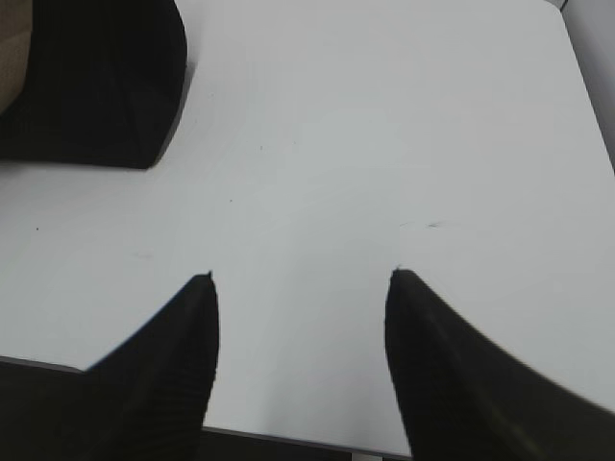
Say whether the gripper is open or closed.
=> It is open.
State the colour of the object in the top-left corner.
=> It is mostly black, with a brown part at the left edge.
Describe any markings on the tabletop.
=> It is mostly plain, with a few small dark specks and faint smudges.
Depth of the surface at (x=500, y=89) from the viewer (centimetres)? Leave out the unit.
=> 47.7
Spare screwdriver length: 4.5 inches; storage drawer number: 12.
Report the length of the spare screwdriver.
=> 4.5 inches
distance camera the surface at (x=487, y=272)
[centimetres] Leave out the unit.
=> 36.6
